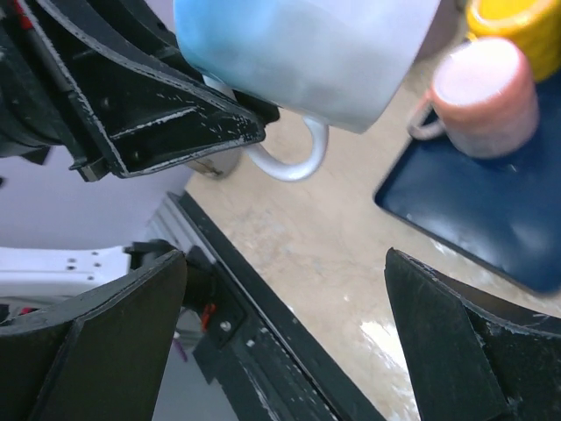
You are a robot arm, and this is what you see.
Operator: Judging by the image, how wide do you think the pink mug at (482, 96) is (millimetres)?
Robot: approx. 108 millimetres
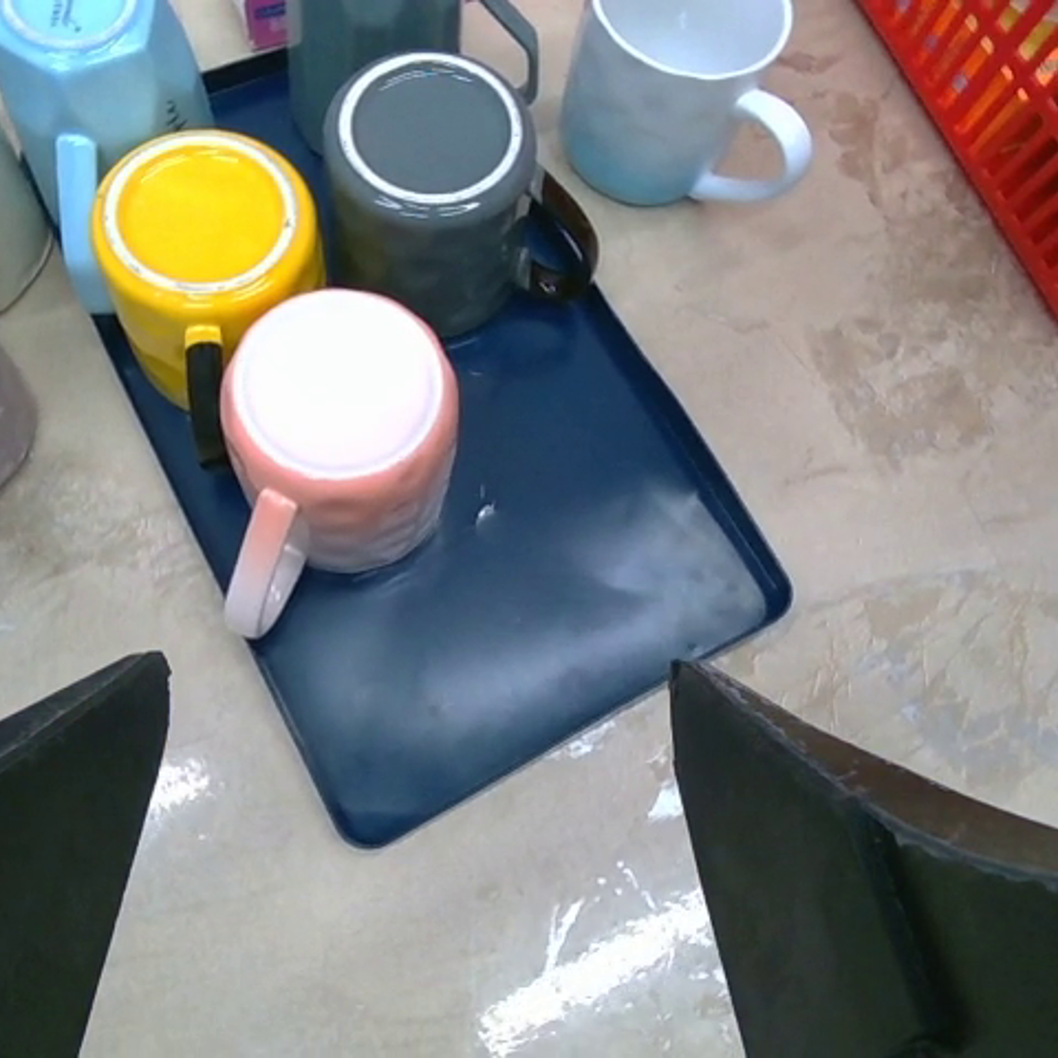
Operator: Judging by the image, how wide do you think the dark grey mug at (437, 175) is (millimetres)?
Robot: approx. 85 millimetres
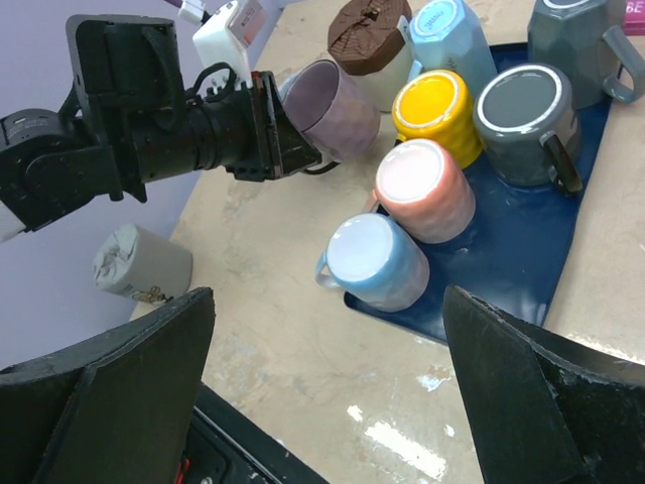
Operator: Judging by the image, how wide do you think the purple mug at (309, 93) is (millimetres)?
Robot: approx. 79 millimetres
